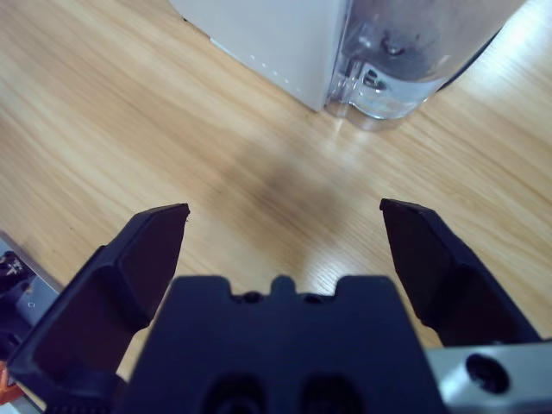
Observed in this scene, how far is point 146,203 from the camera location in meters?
0.236

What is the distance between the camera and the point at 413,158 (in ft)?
0.734

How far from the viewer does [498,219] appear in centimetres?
21.6

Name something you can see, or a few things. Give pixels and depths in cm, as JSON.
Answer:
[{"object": "tank", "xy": [414, 60], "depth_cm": 13.4}, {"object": "machine", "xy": [276, 44], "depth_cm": 17.7}]

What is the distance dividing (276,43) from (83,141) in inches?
8.05

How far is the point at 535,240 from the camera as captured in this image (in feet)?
0.700

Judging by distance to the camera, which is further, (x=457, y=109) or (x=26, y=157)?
(x=26, y=157)

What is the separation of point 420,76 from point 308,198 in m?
0.118

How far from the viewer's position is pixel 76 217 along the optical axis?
0.240 m

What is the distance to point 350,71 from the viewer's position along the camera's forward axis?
16.5 cm

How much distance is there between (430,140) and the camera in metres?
0.223

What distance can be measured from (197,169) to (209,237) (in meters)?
0.063

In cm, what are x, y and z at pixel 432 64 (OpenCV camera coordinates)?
(7.9, -8.1, 13.4)

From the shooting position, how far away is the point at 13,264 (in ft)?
0.717

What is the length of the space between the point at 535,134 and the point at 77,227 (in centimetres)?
42.3

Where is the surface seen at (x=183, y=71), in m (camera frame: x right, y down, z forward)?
(-0.094, -0.139, 0.241)

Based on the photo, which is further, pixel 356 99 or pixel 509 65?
pixel 509 65
